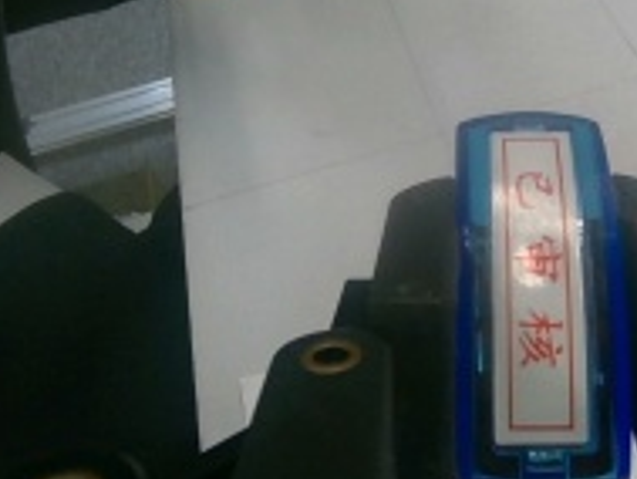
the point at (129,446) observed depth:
27.1 cm
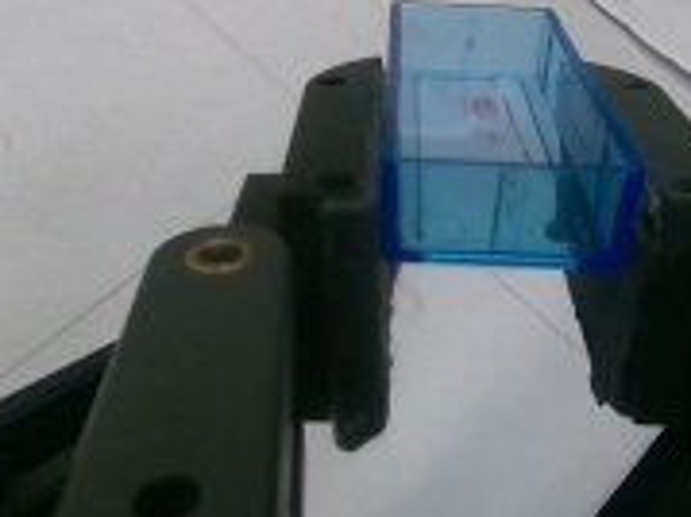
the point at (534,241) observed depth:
9.1 cm
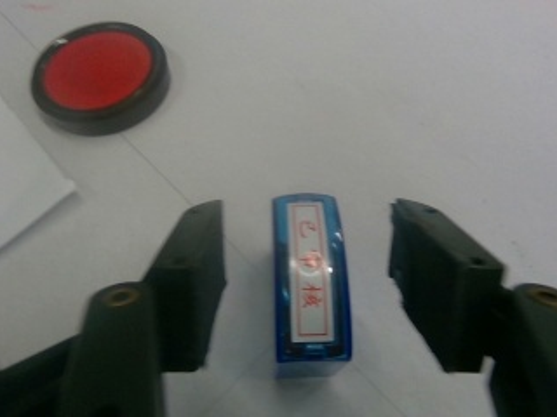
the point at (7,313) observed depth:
14.8 cm
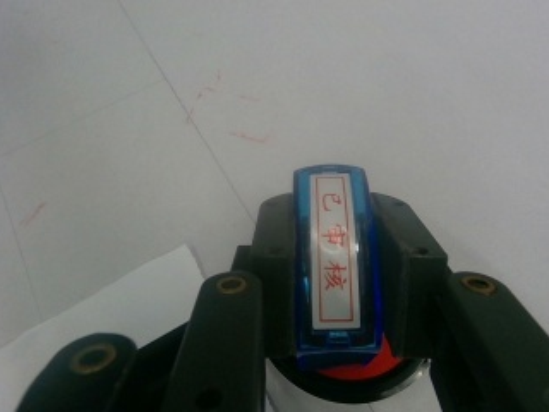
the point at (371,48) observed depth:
19.6 cm
